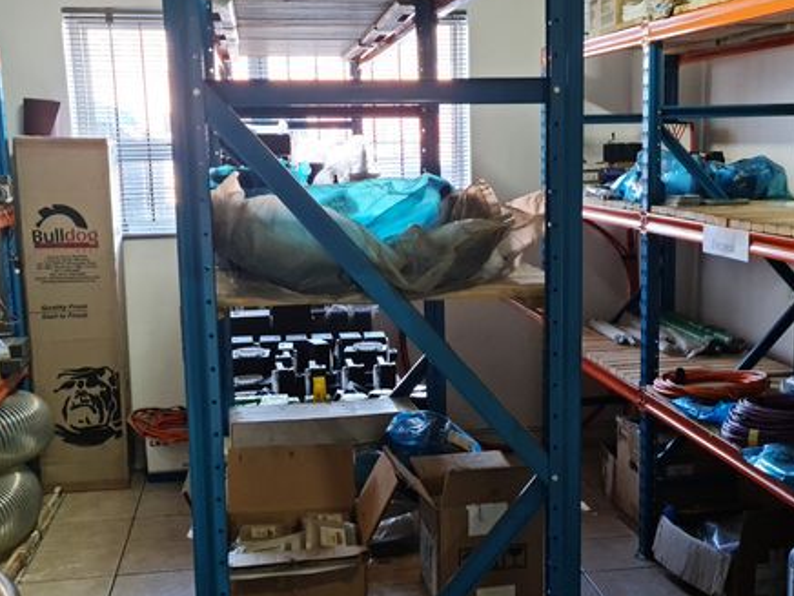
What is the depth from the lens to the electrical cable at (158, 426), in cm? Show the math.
Edge pixels: (130, 426), (187, 425)
True size parallel to the image plane ≈ 24.6 cm
Apparent size = √((187 − 130)² + (426 − 425)²) = 57 px
Focal length ≈ 1140 px
Depth = focal length × true size / apparent size = 1140 × 24.6 / 57 = 492.0 cm
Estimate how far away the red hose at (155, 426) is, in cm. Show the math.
Edge pixels: (129, 426), (187, 426)
True size parallel to the image plane ≈ 24.6 cm
Apparent size = 187 − 129 = 58 px
Depth = focal length × true size / apparent size = 1140 × 24.6 / 58 = 483.5 cm
